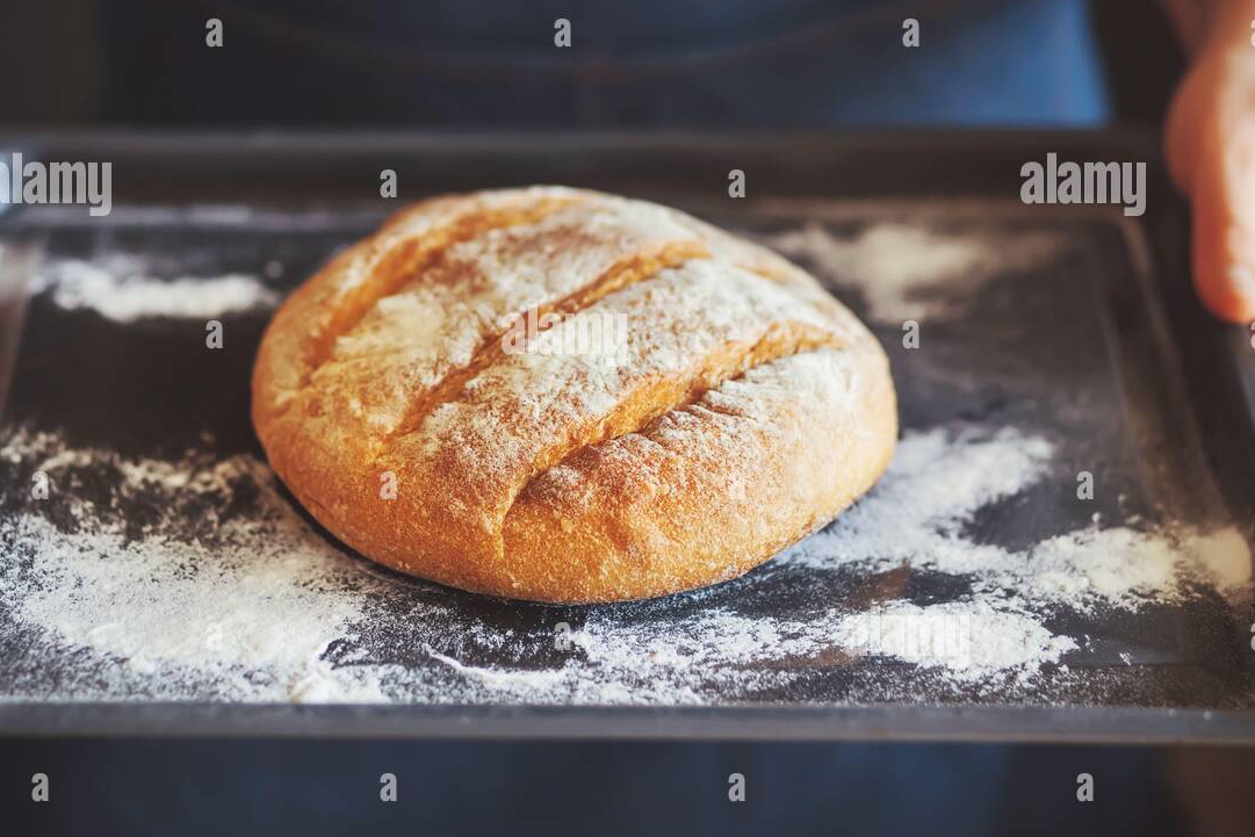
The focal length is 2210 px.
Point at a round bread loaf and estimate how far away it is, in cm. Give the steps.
Location: (570, 396)
Edges: (258, 382), (892, 413)
Span in pixels = sqrt((892 - 258)**2 + (413 - 382)**2) = 635 px
Actual span ~ 20.0 cm
Depth = focal length * actual span / span in pixels = 2210 * 20.0 / 635 = 69.6 cm
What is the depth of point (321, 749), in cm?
61.4
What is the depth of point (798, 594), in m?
0.68
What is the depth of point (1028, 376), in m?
0.77
